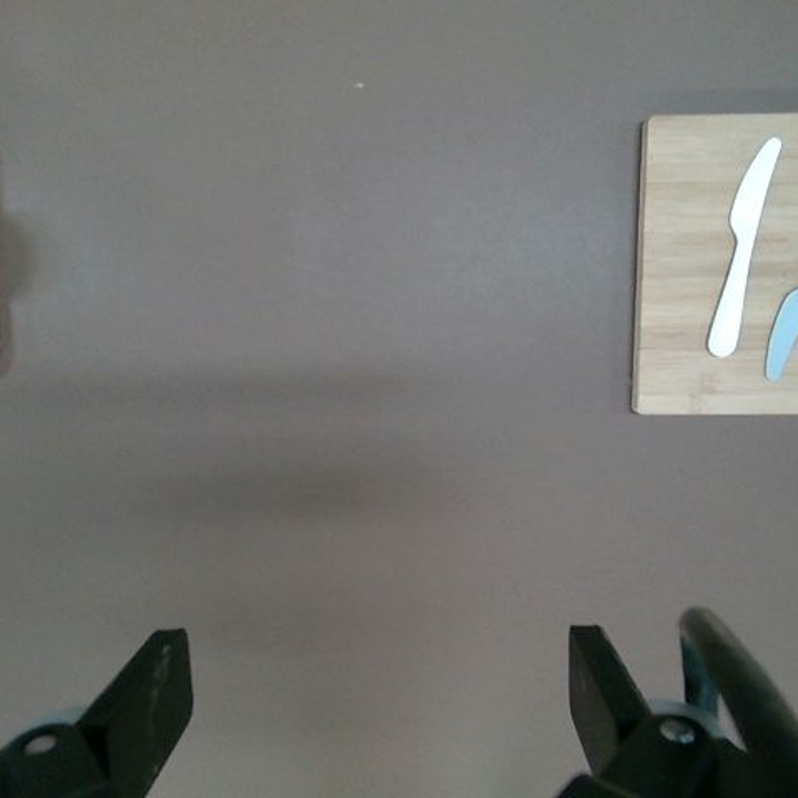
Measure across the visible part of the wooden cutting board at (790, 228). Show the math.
True size ≈ 23.9 cm
Endpoints: (790, 113), (790, 413)
Size in pixels = 413 − 113 = 300 px
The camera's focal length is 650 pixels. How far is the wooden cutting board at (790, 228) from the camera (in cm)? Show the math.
Depth = focal length × true size ÷ size in pixels = 650 × 23.9 ÷ 300 = 51.8 cm
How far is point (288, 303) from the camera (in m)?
0.545
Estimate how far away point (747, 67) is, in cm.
50.5
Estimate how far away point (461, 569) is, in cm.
57.7
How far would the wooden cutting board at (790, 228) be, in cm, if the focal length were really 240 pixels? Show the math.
Depth = focal length × true size ÷ size in pixels = 240 × 23.9 ÷ 300 = 19.1 cm
